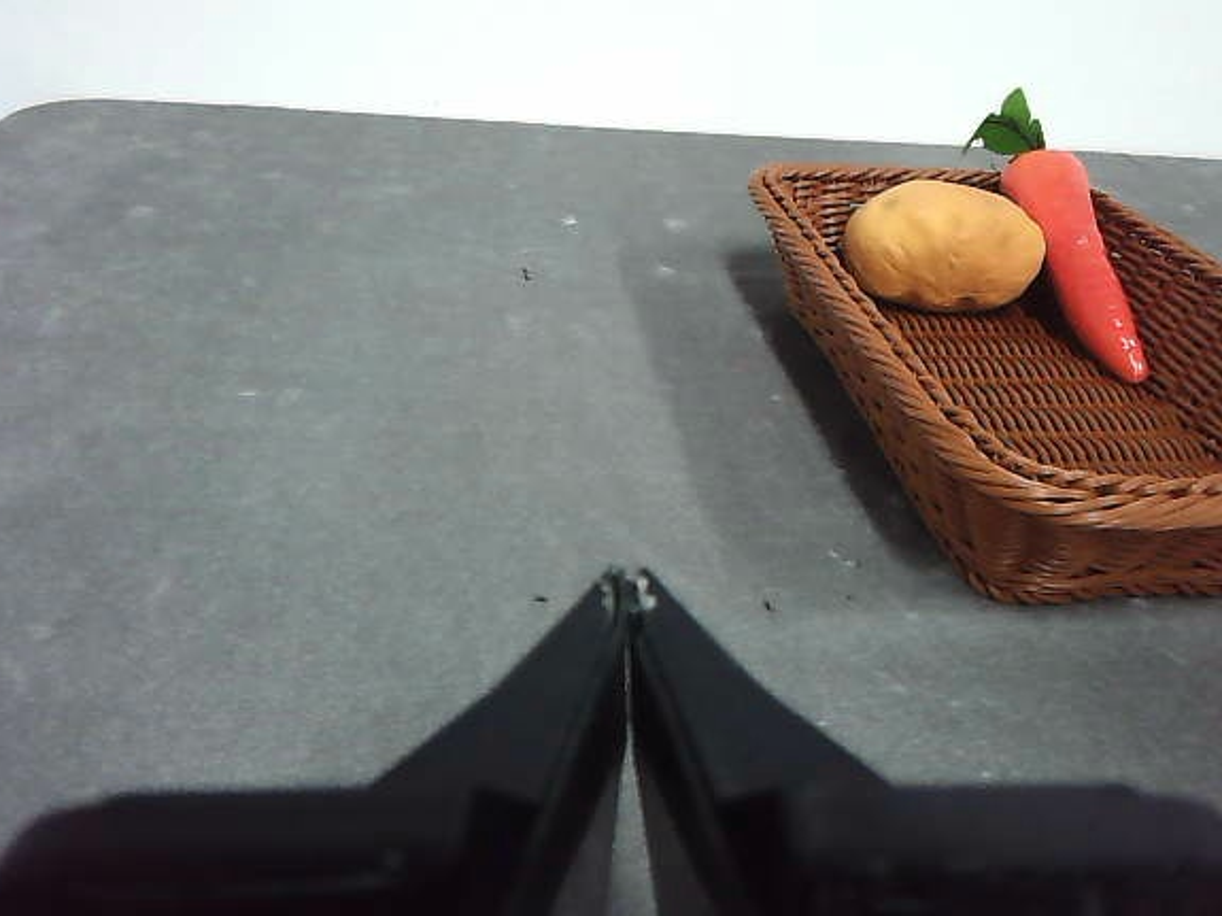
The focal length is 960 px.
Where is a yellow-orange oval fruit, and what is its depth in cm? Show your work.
Position in the image: (931, 245)
Endpoints: (848, 223), (1037, 270)
Span in pixels = √((1037 - 848)² + (270 - 223)²) = 195 px
Real span ≈ 9.1 cm
Depth = focal length · real span / span in pixels = 960 · 9.1 / 195 = 44.8 cm
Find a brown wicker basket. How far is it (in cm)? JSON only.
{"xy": [1067, 481], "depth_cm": 26.5}
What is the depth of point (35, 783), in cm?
23.0
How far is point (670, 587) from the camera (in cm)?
30.7
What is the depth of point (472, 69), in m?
0.709
